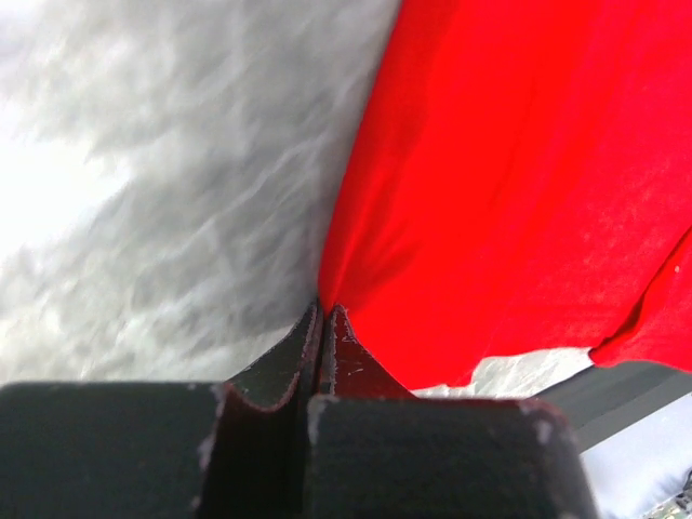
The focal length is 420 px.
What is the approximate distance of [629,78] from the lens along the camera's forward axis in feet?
0.46

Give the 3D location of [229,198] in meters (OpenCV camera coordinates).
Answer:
(-0.032, -0.018, 0.117)

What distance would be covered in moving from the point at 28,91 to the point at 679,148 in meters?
0.22

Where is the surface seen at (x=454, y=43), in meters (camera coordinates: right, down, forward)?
(0.030, -0.059, 0.113)

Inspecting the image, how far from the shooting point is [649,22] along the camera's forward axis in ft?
0.43

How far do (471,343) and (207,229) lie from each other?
12.6 centimetres

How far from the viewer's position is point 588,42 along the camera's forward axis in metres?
0.12

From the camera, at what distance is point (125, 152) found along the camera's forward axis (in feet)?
0.33

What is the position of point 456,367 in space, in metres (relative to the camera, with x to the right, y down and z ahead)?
(0.051, 0.048, 0.193)

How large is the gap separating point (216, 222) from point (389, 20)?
0.07m

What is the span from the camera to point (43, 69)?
0.285 ft

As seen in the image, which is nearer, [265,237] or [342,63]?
[342,63]

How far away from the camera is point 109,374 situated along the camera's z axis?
135mm

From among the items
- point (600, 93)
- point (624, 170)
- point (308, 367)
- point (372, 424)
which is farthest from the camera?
point (624, 170)

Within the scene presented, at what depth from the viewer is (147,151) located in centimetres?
10.3

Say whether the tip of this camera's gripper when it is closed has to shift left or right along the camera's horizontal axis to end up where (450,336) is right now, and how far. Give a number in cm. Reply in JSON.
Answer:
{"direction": "right", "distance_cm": 5.2}

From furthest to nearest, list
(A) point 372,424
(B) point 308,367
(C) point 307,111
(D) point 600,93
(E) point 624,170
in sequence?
(E) point 624,170 → (D) point 600,93 → (C) point 307,111 → (B) point 308,367 → (A) point 372,424

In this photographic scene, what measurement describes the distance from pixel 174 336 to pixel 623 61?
0.17 meters

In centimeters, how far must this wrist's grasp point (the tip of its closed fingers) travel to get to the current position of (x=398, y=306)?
2.9

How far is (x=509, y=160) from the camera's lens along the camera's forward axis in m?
0.14

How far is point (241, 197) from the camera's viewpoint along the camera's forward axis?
0.12 metres

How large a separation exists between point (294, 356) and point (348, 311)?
0.196 ft

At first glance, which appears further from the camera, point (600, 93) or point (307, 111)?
point (600, 93)

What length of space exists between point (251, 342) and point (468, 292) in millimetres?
88

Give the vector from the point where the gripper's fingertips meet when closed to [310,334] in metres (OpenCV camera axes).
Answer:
(-0.003, 0.001, -0.037)

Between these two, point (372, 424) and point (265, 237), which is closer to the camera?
point (372, 424)

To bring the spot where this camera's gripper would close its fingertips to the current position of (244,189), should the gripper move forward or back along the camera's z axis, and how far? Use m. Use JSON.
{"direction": "back", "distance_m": 0.032}
